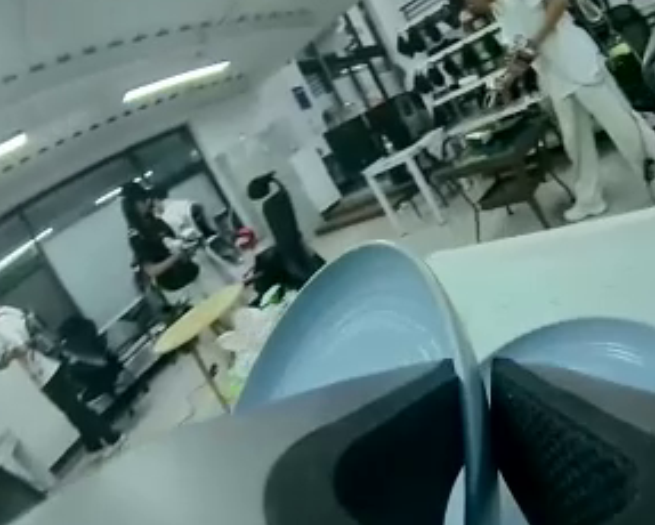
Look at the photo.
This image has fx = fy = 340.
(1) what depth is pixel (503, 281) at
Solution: The camera is 47.8 cm from pixel (503, 281).
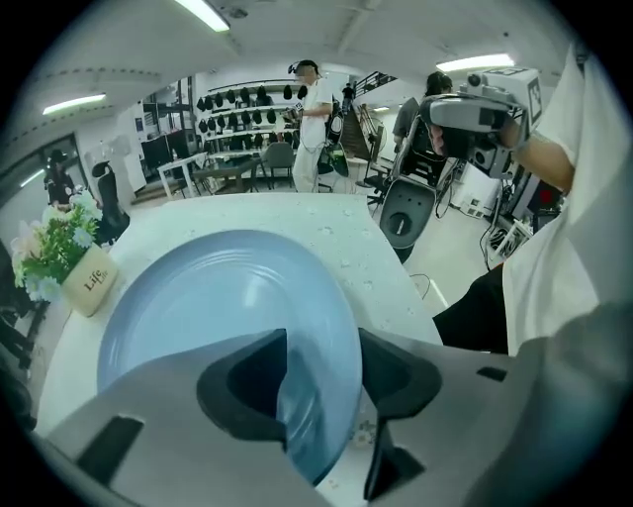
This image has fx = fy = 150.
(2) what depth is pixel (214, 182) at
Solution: The camera is 229.6 cm from pixel (214, 182).
